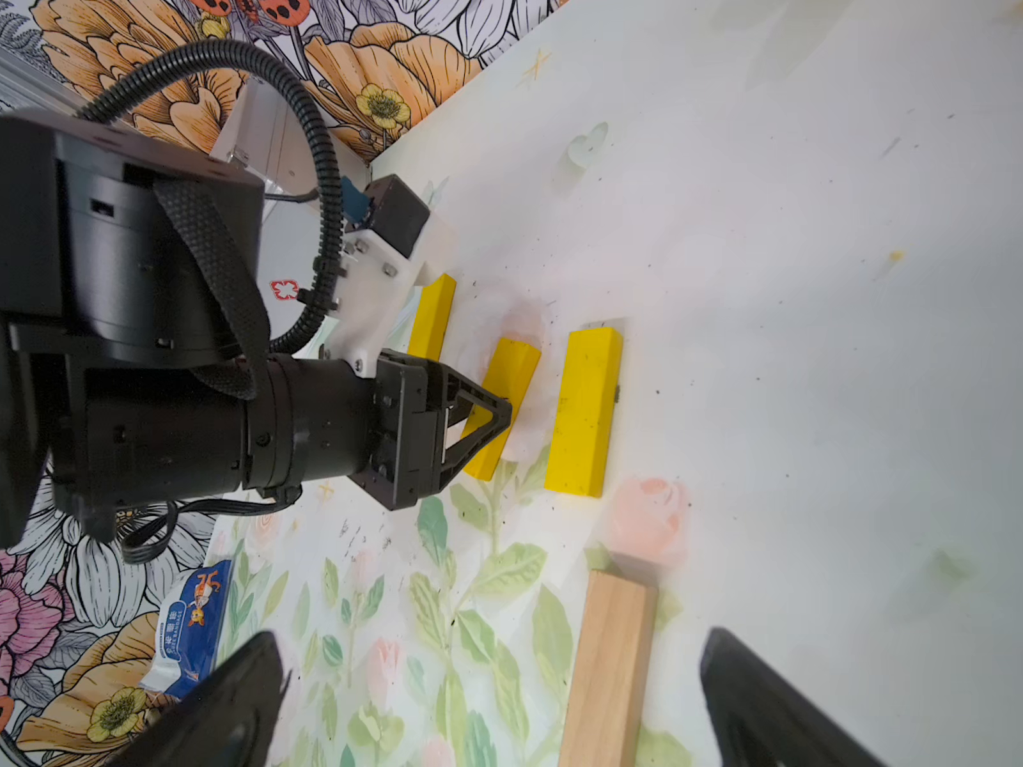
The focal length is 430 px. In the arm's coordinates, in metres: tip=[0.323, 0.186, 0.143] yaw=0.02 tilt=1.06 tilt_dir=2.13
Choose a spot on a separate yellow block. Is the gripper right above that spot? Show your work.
Separate yellow block: at (430, 323)
Going straight down, the gripper lands at: (703, 619)
Gap right in the picture ~ -0.187 m
Gap up in the picture ~ 0.209 m
Picture right, in the arm's axes = (cos(yaw), sin(yaw)) = (cos(0.02), sin(0.02)) = (1.000, 0.020)
Picture up, in the arm's axes = (-sin(yaw), cos(yaw)) = (-0.020, 1.000)
Move = gap right * picture right + gap up * picture up = -0.187 * (1.000, 0.020) + 0.209 * (-0.020, 1.000) = (-0.191, 0.205) m
Target = tip + move = (0.323, 0.186) + (-0.191, 0.205) = (0.132, 0.391) m
Distance to move = sqrt((-0.191)**2 + 0.205**2) = 0.280 m
Lined up (within 0.02 m)? 0.280 >= 0.02, so no
